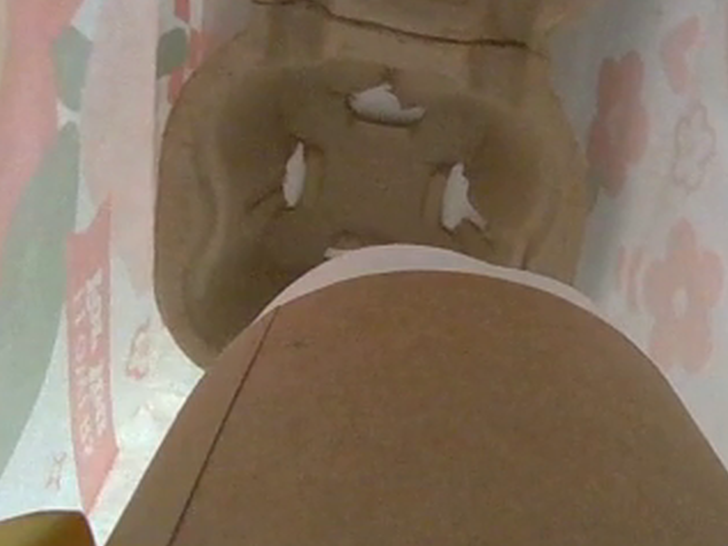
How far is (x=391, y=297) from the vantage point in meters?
0.108

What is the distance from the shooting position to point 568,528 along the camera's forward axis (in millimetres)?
76

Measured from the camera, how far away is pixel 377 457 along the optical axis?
83 millimetres

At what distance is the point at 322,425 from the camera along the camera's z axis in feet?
0.290

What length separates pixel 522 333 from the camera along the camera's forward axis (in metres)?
0.101

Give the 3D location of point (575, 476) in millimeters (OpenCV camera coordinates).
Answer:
(19, 18, 81)

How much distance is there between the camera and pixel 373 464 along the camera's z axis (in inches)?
3.25

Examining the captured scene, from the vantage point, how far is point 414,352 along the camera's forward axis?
9.7 cm

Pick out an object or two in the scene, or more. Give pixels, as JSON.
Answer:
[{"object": "pulp cup carrier", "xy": [400, 10]}]

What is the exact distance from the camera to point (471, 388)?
9.1 centimetres
